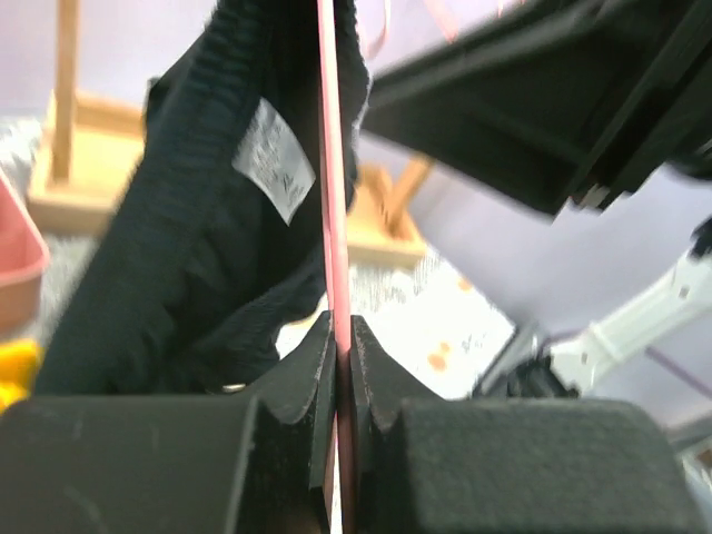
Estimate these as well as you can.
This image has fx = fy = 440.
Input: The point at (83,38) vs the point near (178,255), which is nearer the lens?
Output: Pretty sure it's the point near (178,255).
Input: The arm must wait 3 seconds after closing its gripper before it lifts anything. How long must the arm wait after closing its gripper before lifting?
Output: It must wait 3 seconds.
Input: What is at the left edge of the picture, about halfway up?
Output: A pinkish-red plastic container
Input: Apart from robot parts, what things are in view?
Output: There is a dark cloth with a pale patch, a long thin pink object, wooden stands, a pinkish-red container and something yellow.
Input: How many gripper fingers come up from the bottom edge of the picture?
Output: Two
